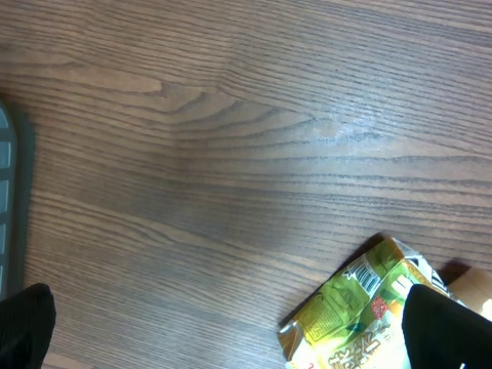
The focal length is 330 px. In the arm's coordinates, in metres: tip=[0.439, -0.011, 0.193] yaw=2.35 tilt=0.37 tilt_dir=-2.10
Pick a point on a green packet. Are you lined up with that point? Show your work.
Green packet: at (340, 334)
Spot straight below the gripper: (244, 200)
Error right in the picture ~ 0.078 m
Error up in the picture ~ -0.097 m
Picture right, in the arm's axes = (cos(yaw), sin(yaw)) = (cos(2.35), sin(2.35)) = (-0.703, 0.711)
Picture up, in the arm's axes = (-sin(yaw), cos(yaw)) = (-0.711, -0.703)
Move = error right * picture right + error up * picture up = 0.078 * (-0.703, 0.711) + (-0.097) * (-0.711, -0.703) = (0.014, 0.124) m
Target = tip + move = (0.439, -0.011) + (0.014, 0.124) = (0.453, 0.113) m
Length of the move = sqrt(0.014**2 + 0.124**2) = 0.125 m
Lined up (within 0.02 m)? 0.125 >= 0.02, so no
